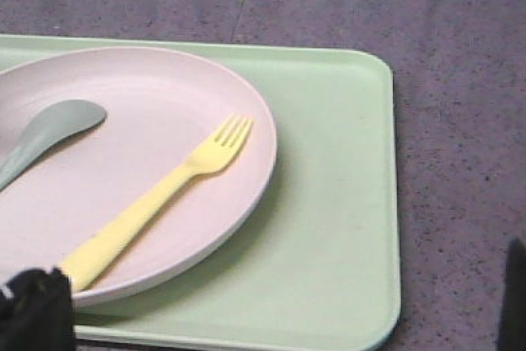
The picture puts the fork at [217, 151] at a depth of 42.2 centimeters.
Lining my fingers up with the light-green tray at [302, 287] takes a sideways move of 1.3 centimeters right.
Distance from the fingertips to the plate at [163, 97]: 36.7 centimeters.
The off-center distance of the fork at [217, 151] from the gripper centerline is 3.8 centimeters left.
The approach depth from the fingertips to the light-green tray at [302, 287] is about 19.8 centimeters.
